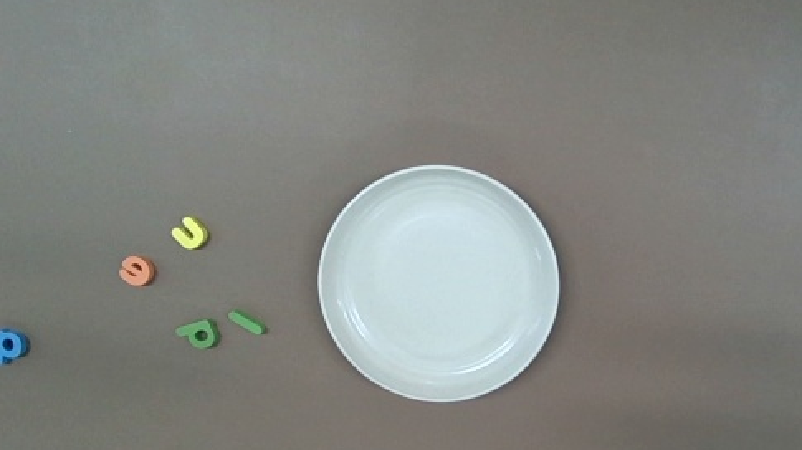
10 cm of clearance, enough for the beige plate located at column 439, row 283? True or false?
False
